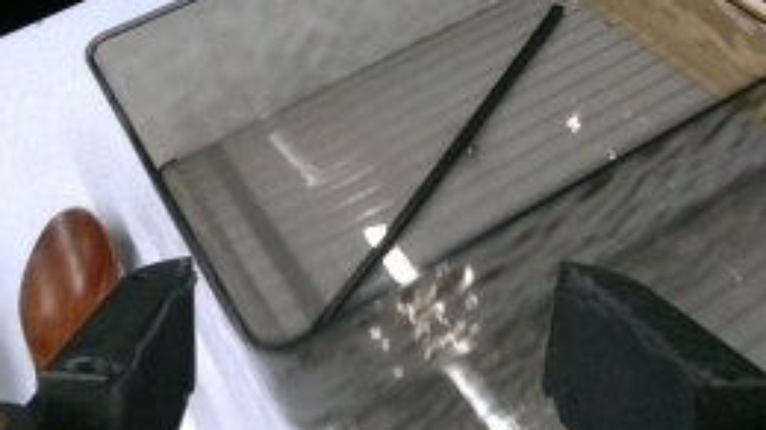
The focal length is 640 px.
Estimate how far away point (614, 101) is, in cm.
29.2
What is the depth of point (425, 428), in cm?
20.5
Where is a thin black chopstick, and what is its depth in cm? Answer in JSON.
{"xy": [555, 13], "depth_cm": 32.5}
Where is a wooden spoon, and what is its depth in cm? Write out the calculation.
Position in the image: (72, 263)
Edge pixels: (21, 325), (101, 231)
Span in pixels = √((101 - 21)² + (325 - 231)²) = 123 px
True span ≈ 4.9 cm
Depth = focal length · true span / span in pixels = 640 · 4.9 / 123 = 25.5 cm
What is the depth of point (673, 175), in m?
0.215
